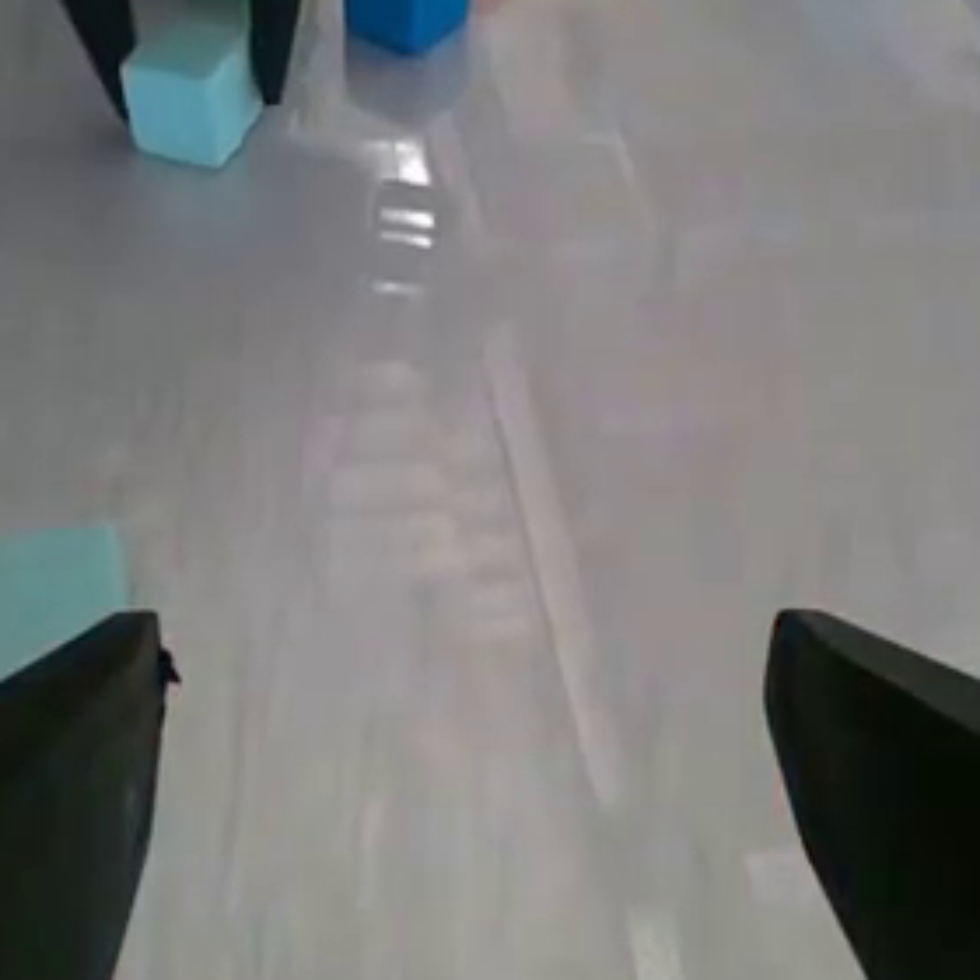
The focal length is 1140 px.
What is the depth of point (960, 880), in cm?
7.8
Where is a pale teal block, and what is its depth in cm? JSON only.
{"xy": [187, 71], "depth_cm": 31.8}
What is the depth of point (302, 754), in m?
0.231
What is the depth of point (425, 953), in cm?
20.8
